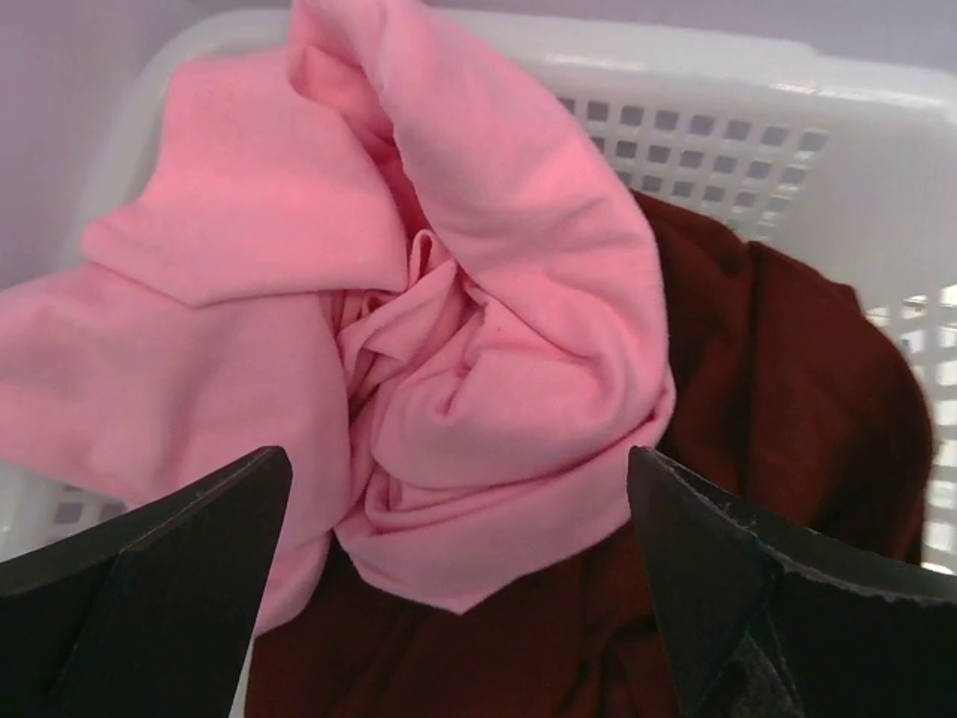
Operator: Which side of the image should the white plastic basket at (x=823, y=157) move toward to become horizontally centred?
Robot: left
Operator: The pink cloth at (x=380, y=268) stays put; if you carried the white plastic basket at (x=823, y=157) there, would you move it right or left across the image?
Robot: left
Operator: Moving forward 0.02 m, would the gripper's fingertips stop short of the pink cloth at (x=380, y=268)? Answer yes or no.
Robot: yes
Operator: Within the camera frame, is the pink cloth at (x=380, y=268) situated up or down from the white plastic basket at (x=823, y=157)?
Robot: down
